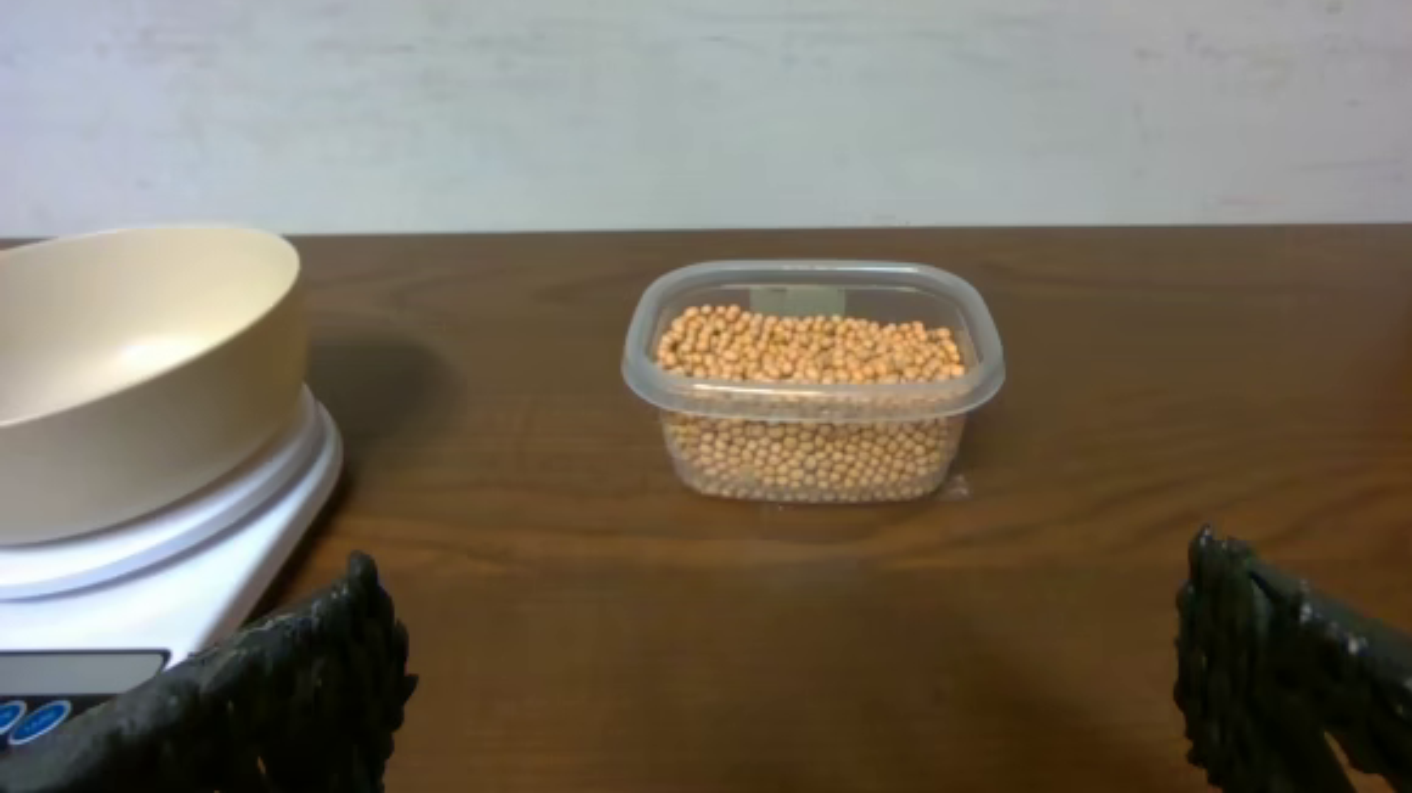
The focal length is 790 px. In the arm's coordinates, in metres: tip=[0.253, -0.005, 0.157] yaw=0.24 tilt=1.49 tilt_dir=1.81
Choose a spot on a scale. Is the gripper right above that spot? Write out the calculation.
Scale: pixel (122, 597)
Going straight down, the gripper lands: below the picture
Gap right in the picture ≈ -0.234 m
Gap up in the picture ≈ 0.134 m
Picture right, in the arm's axes = (cos(yaw), sin(yaw)) = (cos(0.24), sin(0.24)) = (0.971, 0.238)
Picture up, in the arm's axes = (-sin(yaw), cos(yaw)) = (-0.238, 0.971)
Move = gap right × picture right + gap up × picture up = -0.234 × (0.971, 0.238) + 0.134 × (-0.238, 0.971) = (-0.259, 0.074) m
Goal = tip + move = (0.253, -0.005) + (-0.259, 0.074) = (-0.006, 0.069) m
Distance to move = √((-0.259)² + 0.074²) = 0.269 m
Lined up (within 0.02 m)? 0.269 ≥ 0.02, so no
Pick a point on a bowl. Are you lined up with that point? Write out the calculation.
Bowl: pixel (154, 334)
Going straight down, the gripper lands: below the picture
Gap right in the picture ≈ -0.291 m
Gap up in the picture ≈ 0.257 m
Picture right, in the arm's axes = (cos(yaw), sin(yaw)) = (cos(0.24), sin(0.24)) = (0.971, 0.238)
Picture up, in the arm's axes = (-sin(yaw), cos(yaw)) = (-0.238, 0.971)
Move = gap right × picture right + gap up × picture up = -0.291 × (0.971, 0.238) + 0.257 × (-0.238, 0.971) = (-0.344, 0.180) m
Goal = tip + move = (0.253, -0.005) + (-0.344, 0.180) = (-0.091, 0.175) m
Distance to move = √((-0.344)² + 0.180²) = 0.388 m
Lined up (within 0.02 m)? 0.388 ≥ 0.02, so no
